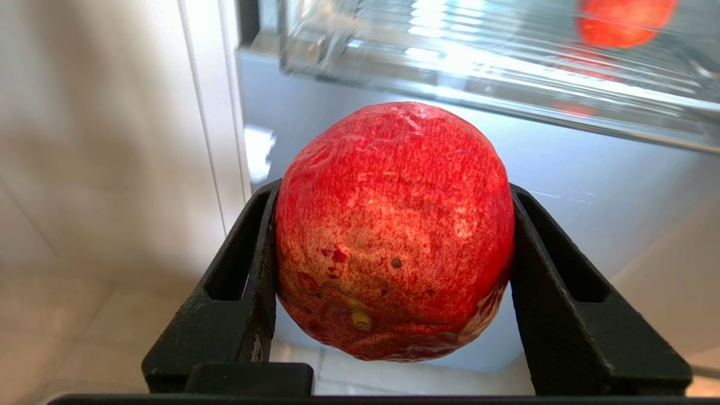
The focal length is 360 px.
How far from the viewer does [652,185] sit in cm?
49.3

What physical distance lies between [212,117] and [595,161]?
55.2cm

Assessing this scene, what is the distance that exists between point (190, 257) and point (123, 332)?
0.323 metres

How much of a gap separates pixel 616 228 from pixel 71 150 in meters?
0.917

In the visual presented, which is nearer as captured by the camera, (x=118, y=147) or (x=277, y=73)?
(x=277, y=73)

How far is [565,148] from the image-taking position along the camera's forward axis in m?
0.460

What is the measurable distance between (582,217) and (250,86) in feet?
1.656

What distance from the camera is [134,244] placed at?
0.832 metres

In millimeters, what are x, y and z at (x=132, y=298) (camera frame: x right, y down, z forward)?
(-635, 269, 1005)

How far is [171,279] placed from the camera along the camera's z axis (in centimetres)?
93.5

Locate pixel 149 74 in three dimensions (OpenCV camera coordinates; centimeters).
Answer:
(-30.5, -18.3, 52.3)

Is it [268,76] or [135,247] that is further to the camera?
[135,247]

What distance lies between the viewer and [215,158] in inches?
24.81

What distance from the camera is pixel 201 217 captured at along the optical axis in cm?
74.6

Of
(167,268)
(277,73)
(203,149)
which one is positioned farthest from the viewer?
(167,268)

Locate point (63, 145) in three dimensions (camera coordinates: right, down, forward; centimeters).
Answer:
(-51.8, -9.7, 63.1)

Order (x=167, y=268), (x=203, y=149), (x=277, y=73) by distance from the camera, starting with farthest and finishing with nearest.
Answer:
(x=167, y=268)
(x=203, y=149)
(x=277, y=73)

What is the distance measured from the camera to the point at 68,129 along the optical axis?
60.4 cm

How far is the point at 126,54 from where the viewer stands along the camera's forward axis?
504 mm

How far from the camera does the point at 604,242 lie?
582mm

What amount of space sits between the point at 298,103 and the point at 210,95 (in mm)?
186

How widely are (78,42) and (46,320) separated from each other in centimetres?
81.2

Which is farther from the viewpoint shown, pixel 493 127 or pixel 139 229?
pixel 139 229
